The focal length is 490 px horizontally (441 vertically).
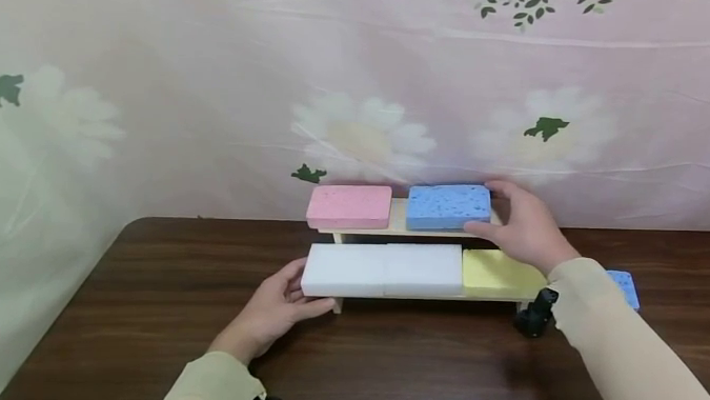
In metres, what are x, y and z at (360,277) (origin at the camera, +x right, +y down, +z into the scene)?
(0.008, 0.108, 0.626)

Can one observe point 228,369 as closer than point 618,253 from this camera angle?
Yes

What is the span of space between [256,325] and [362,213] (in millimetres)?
189

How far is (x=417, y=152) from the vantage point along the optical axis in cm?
62.0

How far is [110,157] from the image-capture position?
0.751 metres

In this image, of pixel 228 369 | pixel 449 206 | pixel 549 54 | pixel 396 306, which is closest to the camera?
pixel 549 54

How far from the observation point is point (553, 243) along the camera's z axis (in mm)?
506

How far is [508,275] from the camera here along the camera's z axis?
0.605 meters

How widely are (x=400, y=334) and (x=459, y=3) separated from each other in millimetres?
453

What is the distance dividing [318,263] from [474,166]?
24.3 cm

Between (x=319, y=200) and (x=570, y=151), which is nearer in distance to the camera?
(x=570, y=151)

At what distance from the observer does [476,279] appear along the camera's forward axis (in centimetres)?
60.4

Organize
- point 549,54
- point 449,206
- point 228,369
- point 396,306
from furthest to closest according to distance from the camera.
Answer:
point 396,306 > point 449,206 > point 228,369 > point 549,54

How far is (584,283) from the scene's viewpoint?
1.429 ft

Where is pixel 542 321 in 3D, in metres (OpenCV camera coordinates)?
(0.193, 0.142, 0.485)

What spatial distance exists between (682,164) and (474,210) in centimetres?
31.4

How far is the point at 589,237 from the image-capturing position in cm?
75.7

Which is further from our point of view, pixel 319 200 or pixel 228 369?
pixel 319 200

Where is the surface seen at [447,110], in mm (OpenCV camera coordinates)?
(105, -113, 542)

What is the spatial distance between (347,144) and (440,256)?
0.667 feet

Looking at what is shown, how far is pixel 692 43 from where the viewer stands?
448mm

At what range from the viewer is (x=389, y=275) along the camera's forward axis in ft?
2.056

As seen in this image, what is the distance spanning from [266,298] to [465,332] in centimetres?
25.6
